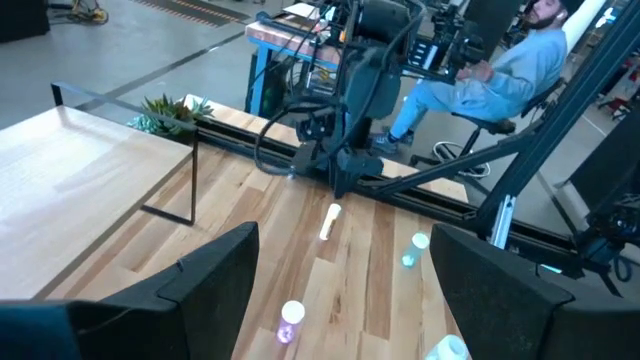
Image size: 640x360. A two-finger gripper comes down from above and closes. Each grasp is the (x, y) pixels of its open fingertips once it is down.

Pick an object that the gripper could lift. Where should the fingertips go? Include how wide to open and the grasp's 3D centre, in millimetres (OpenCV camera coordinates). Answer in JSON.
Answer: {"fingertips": [[396, 248], [429, 259]], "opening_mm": 57, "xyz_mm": [153, 121, 546]}

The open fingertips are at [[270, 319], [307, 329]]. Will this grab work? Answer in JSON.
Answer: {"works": true}

